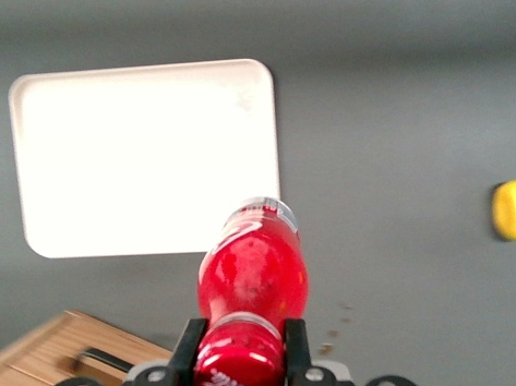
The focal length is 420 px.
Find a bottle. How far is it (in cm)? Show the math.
Location: (253, 275)
Endpoints: (201, 310), (301, 314)
Size in pixels = √((301 - 201)² + (314 - 310)²) = 100 px
Physical size ≈ 4.1 cm
Depth = focal length · physical size / size in pixels = 420 · 4.1 / 100 = 17.2 cm
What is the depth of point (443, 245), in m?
0.59
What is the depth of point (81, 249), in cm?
62.8
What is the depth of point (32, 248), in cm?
63.2
